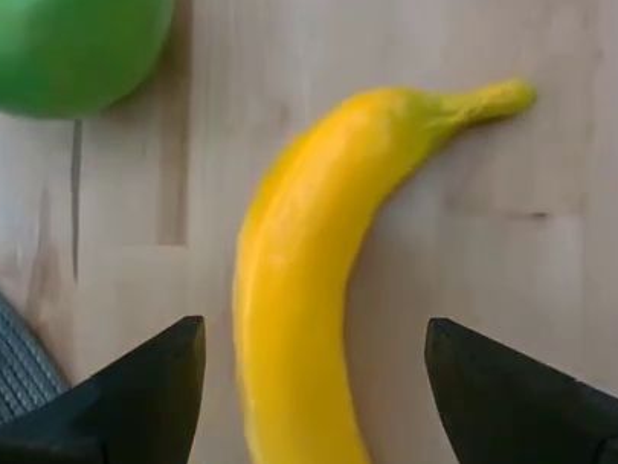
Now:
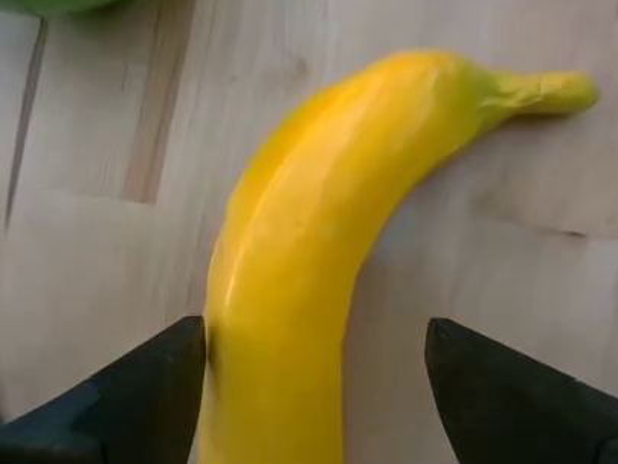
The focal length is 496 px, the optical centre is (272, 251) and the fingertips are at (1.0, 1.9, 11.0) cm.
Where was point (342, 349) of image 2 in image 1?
[343, 344]
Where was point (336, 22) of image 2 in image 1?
[307, 72]
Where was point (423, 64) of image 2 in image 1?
[375, 104]
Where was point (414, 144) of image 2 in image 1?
[374, 171]
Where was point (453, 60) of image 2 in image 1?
[400, 95]
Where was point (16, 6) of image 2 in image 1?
[50, 116]
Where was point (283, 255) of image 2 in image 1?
[281, 278]
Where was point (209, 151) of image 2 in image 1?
[221, 196]
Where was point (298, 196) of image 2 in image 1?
[287, 230]
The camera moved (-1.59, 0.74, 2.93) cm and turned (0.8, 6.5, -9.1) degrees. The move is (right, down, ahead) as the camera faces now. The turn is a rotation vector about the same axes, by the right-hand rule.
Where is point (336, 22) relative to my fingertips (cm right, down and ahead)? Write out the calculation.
Same point in image 1: (307, 72)
Lens distortion: small
With the camera's turn undone = (307, 72) rotated by (-0.8, -6.5, 9.1) degrees = (278, 84)
Disparity in y = 84 − 22 = 62 px
Pixels from centre = 84 − 251 = -167 px
Depth = (focal length × move down − pixels from centre × move ahead) / disparity = (496 × 0.74 − (-167) × 2.93) / 62 = (367.04 − (-489.31)) / 62 = 856.35 / 62 = 13.8 cm
Right of the camera = (x − centre x) × depth / focal length = (336 − 272) × 13.8 / 496 = 1.8 cm
Down from the camera = (y − centre y) × depth / focal length = (22 − 251) × 13.8 / 496 = -6.4 cm
Offset = (right, down, depth) − fingertips = (1.8, -6.4, 13.8) − (1.0, 1.9, 11.0) = (0.8, -8.3, 2.8) cm
Between the fingers? no
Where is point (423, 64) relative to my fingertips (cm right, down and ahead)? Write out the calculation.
Same point in image 1: (375, 104)
Lens distortion: small
With the camera's turn undone = (375, 104) rotated by (-0.8, -6.5, 9.1) degrees = (338, 128)
Disparity in x = 338 − 423 = -85 px
Pixels from centre = 338 − 272 = 66 px
Depth = (focal length × move right − pixels from centre × move ahead) / disparity = (496 × (-1.59) − 66 × 2.93) / (-85) = (-788.64 − 193.38) / (-85) = -982.02 / (-85) = 11.6 cm
Right of the camera = (x − centre x) × depth / focal length = (423 − 272) × 11.6 / 496 = 3.5 cm
Down from the camera = (y − centre y) × depth / focal length = (64 − 251) × 11.6 / 496 = -4.4 cm
Offset = (right, down, depth) − fingertips = (3.5, -4.4, 11.6) − (1.0, 1.9, 11.0) = (2.5, -6.3, 0.6) cm
Between the fingers? no
